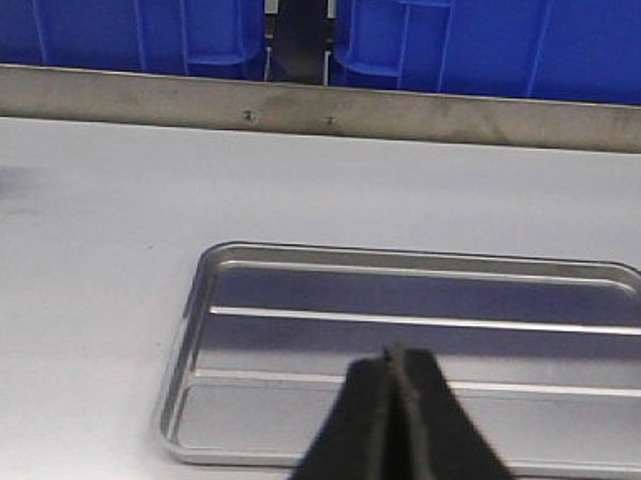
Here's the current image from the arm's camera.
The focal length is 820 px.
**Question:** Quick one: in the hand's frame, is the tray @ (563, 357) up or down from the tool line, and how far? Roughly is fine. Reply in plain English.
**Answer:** The up/down offset of the tray @ (563, 357) from the tool axis, in the gripper's frame, is 14 cm down.

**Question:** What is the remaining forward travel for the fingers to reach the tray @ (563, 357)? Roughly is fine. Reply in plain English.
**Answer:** The fingertips would come level with the tray @ (563, 357) after a forward move of 24 cm.

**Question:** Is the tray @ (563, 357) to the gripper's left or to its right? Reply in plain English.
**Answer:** The tray @ (563, 357) lies to the gripper's right.

